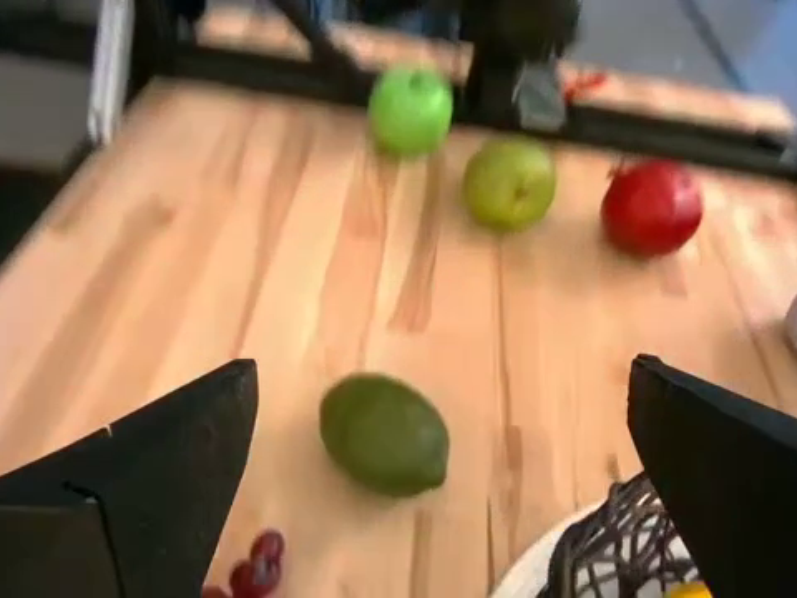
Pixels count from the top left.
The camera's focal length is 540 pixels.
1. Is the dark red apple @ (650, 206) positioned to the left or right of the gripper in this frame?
right
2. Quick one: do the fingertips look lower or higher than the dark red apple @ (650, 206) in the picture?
lower
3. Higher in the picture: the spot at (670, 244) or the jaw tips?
the spot at (670, 244)
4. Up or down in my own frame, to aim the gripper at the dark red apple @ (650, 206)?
down
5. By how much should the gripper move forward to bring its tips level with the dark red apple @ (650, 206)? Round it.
34 centimetres
